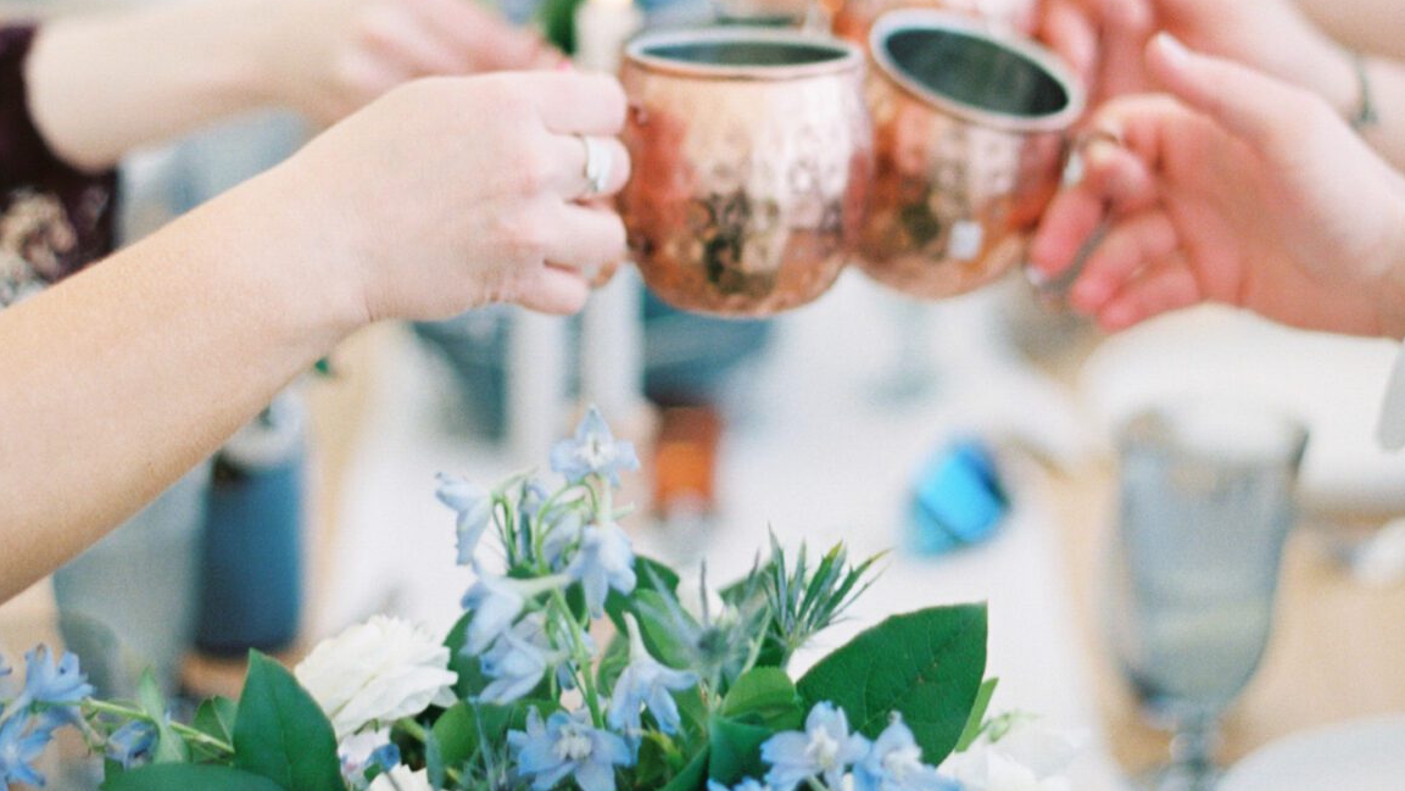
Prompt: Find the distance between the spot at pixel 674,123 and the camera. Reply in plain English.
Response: About 108.6 centimetres.

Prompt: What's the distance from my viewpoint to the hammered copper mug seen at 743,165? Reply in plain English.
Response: Looks like 108.3 centimetres.

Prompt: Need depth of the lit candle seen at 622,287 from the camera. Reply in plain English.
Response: It's 139.3 centimetres away.

